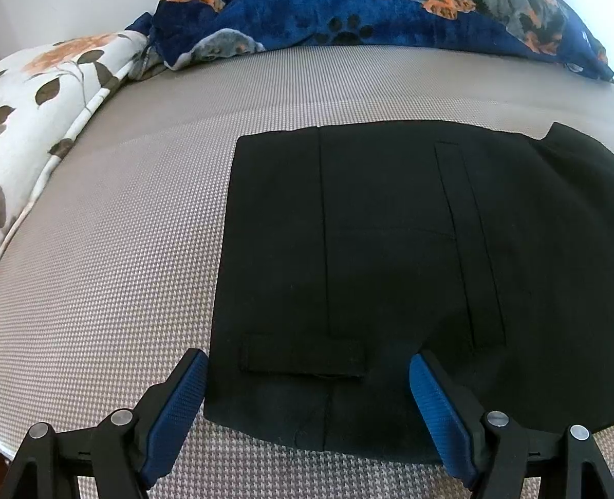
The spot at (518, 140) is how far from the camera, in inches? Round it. About 7 inches
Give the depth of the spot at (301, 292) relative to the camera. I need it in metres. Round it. About 0.13 metres
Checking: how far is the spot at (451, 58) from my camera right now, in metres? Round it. About 0.34 metres
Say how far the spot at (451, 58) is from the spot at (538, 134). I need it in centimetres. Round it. About 18 centimetres
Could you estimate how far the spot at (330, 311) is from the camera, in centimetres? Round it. About 12 centimetres
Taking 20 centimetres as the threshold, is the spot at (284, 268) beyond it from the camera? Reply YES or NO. NO
